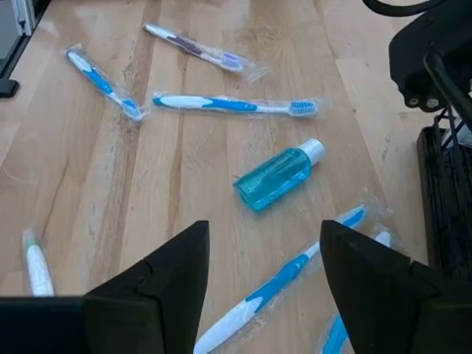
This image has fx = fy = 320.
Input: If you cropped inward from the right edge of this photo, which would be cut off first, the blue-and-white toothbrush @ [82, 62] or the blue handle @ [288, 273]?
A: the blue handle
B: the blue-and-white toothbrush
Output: A: the blue handle
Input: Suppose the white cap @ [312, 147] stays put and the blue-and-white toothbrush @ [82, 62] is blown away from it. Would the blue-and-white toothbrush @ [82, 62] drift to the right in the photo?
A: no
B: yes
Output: A: no
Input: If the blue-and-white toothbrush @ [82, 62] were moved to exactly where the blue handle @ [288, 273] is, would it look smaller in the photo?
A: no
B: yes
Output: A: no
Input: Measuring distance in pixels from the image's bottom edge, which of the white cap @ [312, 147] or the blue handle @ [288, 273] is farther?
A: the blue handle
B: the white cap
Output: B: the white cap
